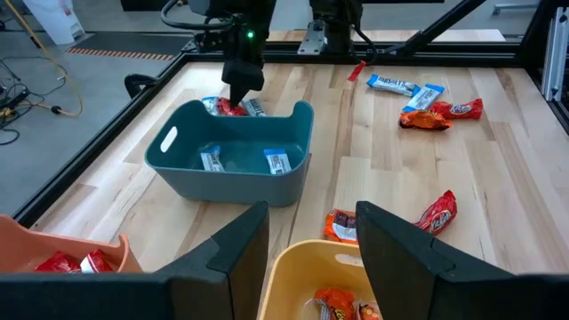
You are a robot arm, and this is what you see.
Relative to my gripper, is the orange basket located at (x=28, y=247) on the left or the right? From what I can see, left.
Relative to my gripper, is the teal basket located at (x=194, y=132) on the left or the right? From what I can see, left.
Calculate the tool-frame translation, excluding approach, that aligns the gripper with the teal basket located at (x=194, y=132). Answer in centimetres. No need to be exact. It's 15 centimetres left and 5 centimetres down in the gripper's frame.
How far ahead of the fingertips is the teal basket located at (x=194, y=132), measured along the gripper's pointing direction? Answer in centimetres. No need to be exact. Approx. 33 centimetres.
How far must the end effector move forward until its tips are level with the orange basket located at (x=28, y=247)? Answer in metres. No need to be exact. I'd say 0.18 metres.
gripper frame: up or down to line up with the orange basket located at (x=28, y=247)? It's down.
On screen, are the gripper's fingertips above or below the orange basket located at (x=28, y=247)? The gripper's fingertips appear above the orange basket located at (x=28, y=247) in the image.
